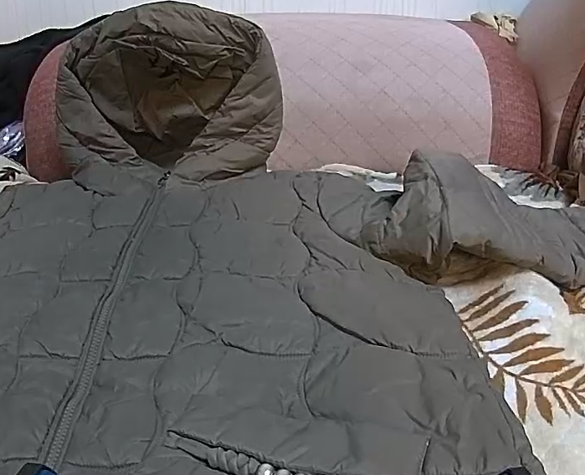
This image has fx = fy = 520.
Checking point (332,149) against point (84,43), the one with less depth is point (84,43).
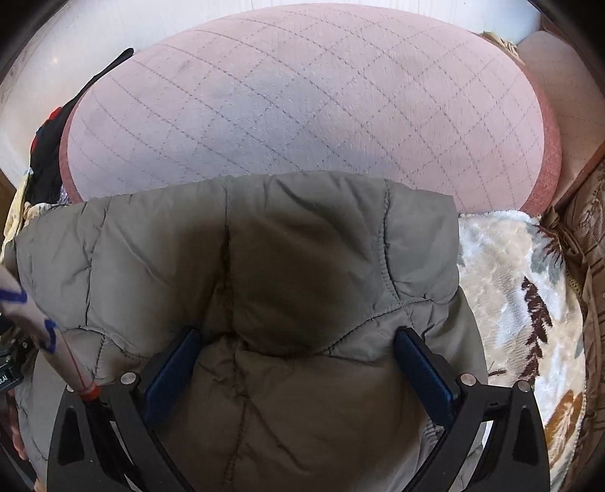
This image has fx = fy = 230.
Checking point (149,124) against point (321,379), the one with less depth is point (321,379).
